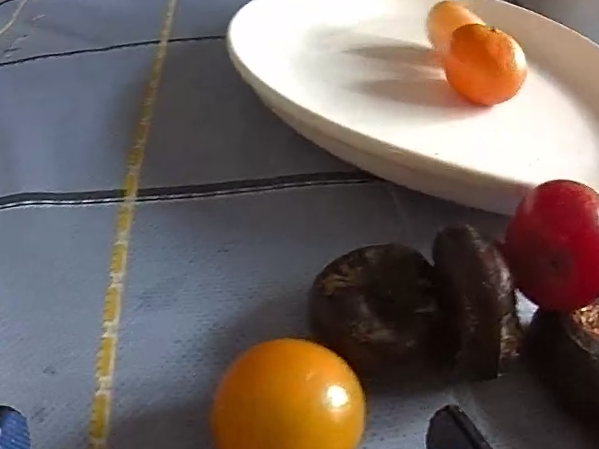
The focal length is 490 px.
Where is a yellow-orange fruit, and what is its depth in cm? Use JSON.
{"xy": [287, 417], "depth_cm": 10.2}
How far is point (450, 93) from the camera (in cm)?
23.3
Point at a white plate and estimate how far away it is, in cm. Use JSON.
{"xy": [596, 140], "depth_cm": 20.8}
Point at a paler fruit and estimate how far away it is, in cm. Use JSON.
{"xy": [445, 18], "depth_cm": 23.1}
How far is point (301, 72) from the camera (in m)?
0.245
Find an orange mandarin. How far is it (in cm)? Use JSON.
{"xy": [485, 64], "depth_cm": 19.8}
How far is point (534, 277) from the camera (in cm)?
12.1
